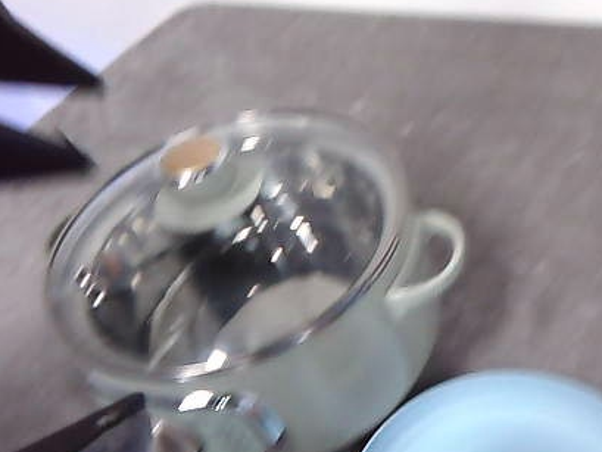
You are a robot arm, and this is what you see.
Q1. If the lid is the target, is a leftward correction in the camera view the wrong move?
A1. no

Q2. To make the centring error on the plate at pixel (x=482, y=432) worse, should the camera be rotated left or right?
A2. left

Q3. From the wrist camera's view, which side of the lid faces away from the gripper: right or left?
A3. left

